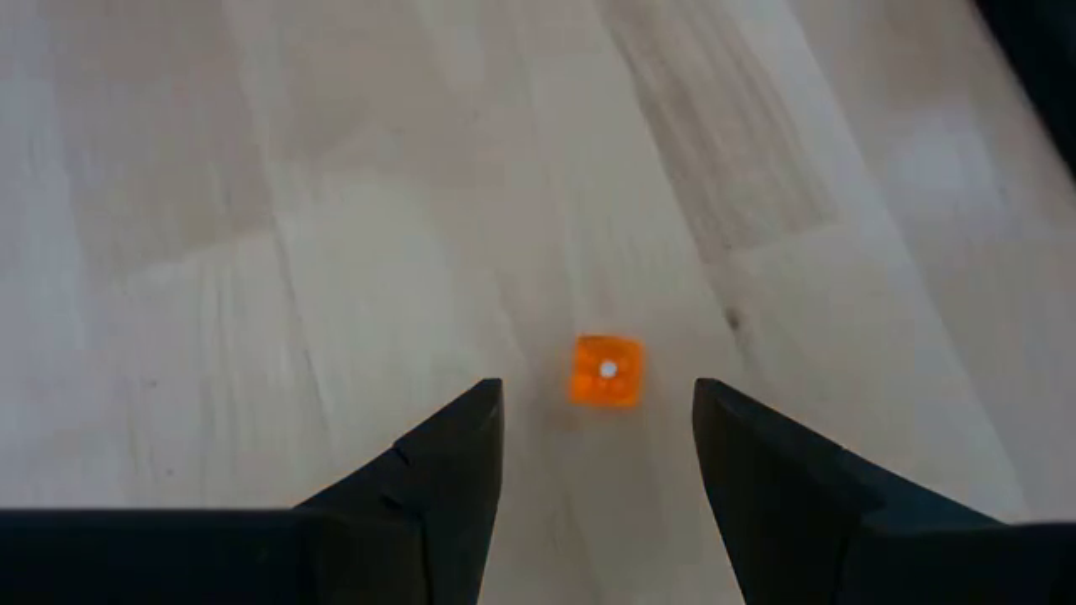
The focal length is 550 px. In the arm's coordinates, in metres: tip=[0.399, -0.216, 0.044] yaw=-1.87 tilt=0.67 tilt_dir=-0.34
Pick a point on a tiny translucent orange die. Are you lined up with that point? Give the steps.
Tiny translucent orange die: at (607, 370)
Spot straight below the gripper: (579, 422)
Gap right in the picture ~ 0.007 m
Gap up in the picture ~ 0.012 m
Picture right, in the arm's axes = (cos(yaw), sin(yaw)) = (cos(-1.87), sin(-1.87)) = (-0.295, -0.956)
Picture up, in the arm's axes = (-sin(yaw), cos(yaw)) = (0.956, -0.295)
Move = gap right * picture right + gap up * picture up = 0.007 * (-0.295, -0.956) + 0.012 * (0.956, -0.295) = (0.009, -0.010) m
Goal = tip + move = (0.399, -0.216) + (0.009, -0.010) = (0.408, -0.226) m
Length of the move = sqrt(0.009**2 + (-0.010)**2) = 0.013 m
Lined up (within 0.02 m)? 0.013 < 0.02, so yes
